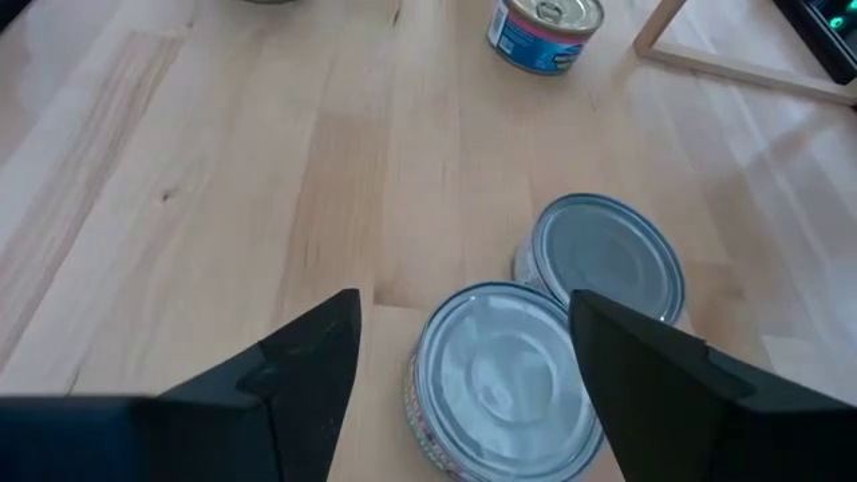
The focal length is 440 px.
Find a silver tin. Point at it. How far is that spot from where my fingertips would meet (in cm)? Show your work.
Where the fingertips would meet: pixel (469, 313), depth ~ 10.9 cm
Silver tin: pixel (593, 248), depth ~ 22.9 cm
Ahead = object depth - fingertip depth = 22.9 - 10.9 = 12.0 cm
Right of the fingertips ~ 7.7 cm
Down from the fingertips ~ -1.3 cm
Straight-line distance = sqrt(ahead**2 + right**2 + down**2) = sqrt(12.0**2 + 7.7**2 + (-1.3)**2) = 14.3 cm
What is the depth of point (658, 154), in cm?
33.2
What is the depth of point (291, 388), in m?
0.067
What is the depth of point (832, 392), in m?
0.250
